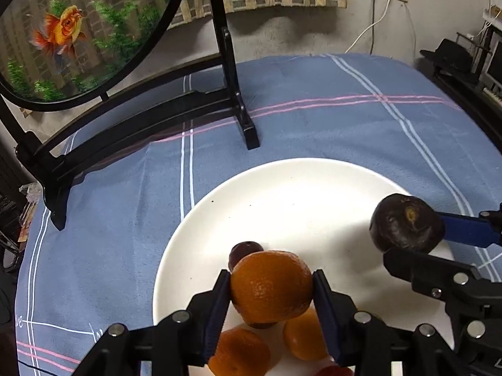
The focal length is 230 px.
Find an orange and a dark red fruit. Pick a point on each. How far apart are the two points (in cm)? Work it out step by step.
Orange: at (271, 286), depth ≈ 10.0 cm
Dark red fruit: at (245, 248), depth ≈ 17.5 cm
Difference in the image plane ≈ 2.1 cm
Depth difference = 17.5 − 10.0 = 7.5 cm
Straight-line distance = √(difference in the image plane² + depth difference²) = √(2.1² + 7.5²) = 7.8 cm
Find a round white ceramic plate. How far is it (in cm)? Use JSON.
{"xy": [312, 208], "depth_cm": 20.9}
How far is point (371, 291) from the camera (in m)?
0.170
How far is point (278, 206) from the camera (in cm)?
21.1
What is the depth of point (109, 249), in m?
0.210
